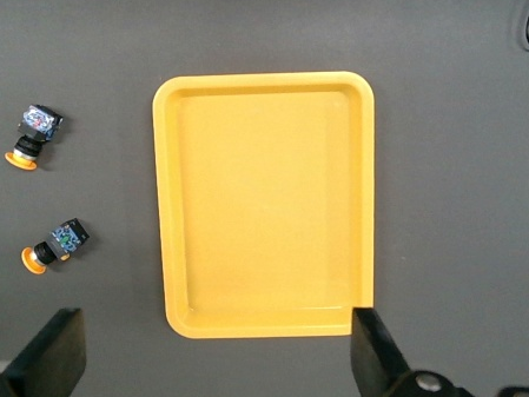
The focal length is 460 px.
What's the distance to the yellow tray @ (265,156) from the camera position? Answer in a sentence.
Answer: Along the camera's viewing axis, the yellow tray @ (265,156) is 57.8 cm out.
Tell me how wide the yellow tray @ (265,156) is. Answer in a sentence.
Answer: Width-wise, the yellow tray @ (265,156) comes in at 26.4 cm.
